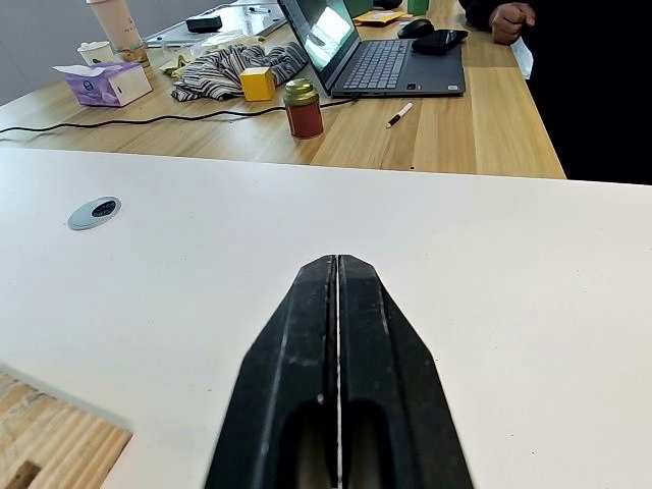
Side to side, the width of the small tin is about 5.2 centimeters.
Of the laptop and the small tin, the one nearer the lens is the small tin.
